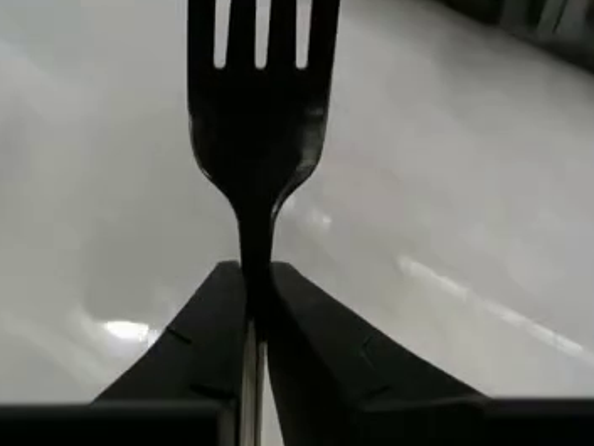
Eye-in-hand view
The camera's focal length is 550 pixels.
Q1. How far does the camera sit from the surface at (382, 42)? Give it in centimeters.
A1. Around 19.0 cm

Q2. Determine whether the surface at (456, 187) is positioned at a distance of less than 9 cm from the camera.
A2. Nope

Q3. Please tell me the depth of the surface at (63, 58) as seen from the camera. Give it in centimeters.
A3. Around 17.7 cm

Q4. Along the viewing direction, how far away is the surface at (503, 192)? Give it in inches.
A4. Around 7.8 in

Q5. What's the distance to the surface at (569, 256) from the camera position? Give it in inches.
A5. Around 7.9 in

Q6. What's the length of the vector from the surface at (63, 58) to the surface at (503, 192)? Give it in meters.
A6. Around 0.157 m

